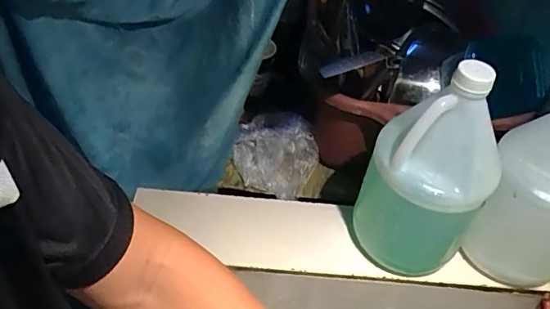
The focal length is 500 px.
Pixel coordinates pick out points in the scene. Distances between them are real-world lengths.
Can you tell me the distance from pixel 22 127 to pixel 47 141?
0.061 feet

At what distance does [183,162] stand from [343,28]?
0.33 m

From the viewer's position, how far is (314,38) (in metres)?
0.70

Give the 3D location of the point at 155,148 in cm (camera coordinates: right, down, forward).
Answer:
(-19.3, -1.0, 79.7)

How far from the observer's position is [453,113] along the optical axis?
54.1cm

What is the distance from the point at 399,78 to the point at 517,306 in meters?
0.40

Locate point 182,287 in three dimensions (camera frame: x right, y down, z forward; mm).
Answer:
(-66, 94, 351)

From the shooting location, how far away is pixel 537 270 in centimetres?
64.9

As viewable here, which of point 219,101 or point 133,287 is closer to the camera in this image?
point 133,287

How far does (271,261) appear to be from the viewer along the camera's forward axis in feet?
2.21

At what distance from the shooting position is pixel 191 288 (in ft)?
1.16

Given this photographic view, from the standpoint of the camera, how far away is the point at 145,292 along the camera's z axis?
0.35m

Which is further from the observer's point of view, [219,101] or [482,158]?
[219,101]

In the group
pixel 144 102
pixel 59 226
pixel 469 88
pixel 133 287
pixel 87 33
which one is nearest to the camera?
pixel 59 226

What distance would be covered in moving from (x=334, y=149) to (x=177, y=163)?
0.29 m

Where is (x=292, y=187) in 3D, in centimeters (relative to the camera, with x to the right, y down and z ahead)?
(3.0, 5.7, 85.3)

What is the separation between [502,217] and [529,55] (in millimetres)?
268

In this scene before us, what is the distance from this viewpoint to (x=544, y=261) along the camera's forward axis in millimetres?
634

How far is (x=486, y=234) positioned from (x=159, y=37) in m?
0.56

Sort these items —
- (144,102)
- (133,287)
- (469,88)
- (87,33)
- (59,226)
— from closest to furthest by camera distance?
(59,226)
(133,287)
(469,88)
(87,33)
(144,102)

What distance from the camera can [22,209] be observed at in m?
0.28

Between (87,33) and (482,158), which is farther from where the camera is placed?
(87,33)

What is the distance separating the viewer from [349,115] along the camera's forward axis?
2.540 ft
